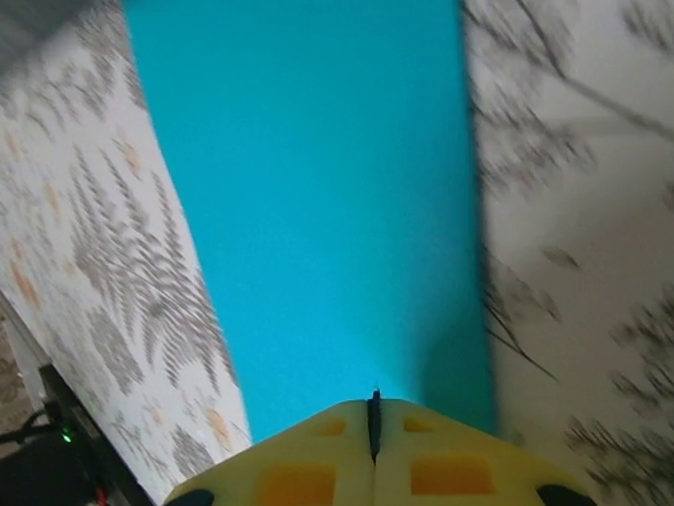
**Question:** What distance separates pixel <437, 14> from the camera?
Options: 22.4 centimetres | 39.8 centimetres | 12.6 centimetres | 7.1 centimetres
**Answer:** 7.1 centimetres

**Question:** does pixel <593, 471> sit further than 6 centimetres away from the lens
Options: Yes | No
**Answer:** Yes

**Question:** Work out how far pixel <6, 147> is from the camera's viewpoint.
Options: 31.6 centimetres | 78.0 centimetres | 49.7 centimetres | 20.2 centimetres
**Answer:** 31.6 centimetres

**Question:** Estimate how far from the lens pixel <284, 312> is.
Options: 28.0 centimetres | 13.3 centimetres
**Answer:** 13.3 centimetres

